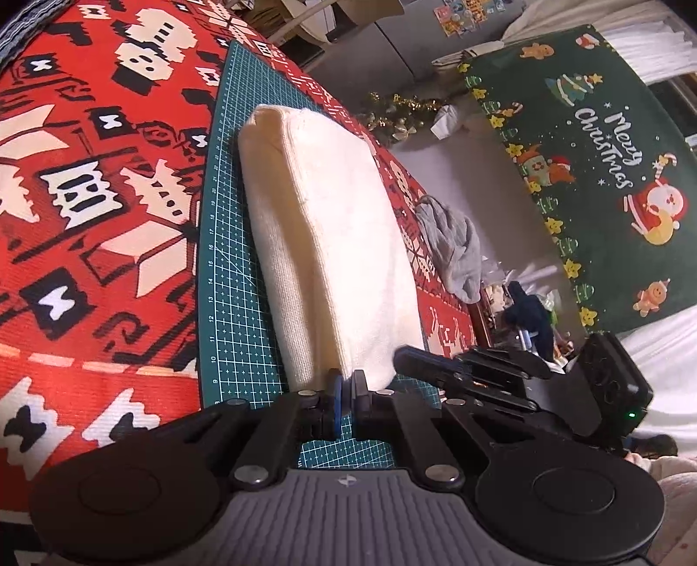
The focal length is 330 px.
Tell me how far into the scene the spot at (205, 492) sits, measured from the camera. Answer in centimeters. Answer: It's 5.1cm away.
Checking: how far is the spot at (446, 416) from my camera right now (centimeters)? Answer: Around 8.8cm.
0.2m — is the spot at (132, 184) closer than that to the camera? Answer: yes
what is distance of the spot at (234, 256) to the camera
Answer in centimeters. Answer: It's about 17.4cm away.
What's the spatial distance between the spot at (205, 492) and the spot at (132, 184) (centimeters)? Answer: The distance is about 14.6cm.
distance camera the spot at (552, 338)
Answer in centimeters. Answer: The depth is 91.2cm.
